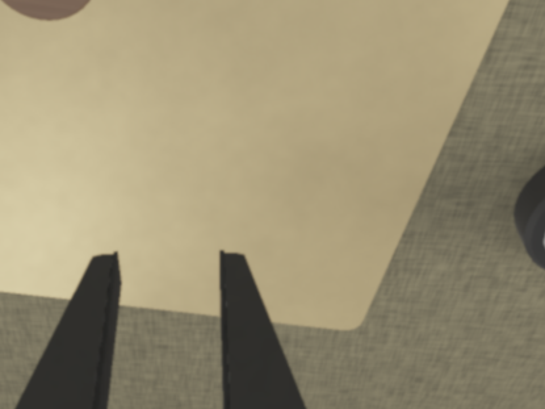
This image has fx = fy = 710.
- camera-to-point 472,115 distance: 39.0 centimetres.
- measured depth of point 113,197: 41.2 centimetres.
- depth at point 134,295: 46.9 centimetres.
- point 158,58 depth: 35.3 centimetres.
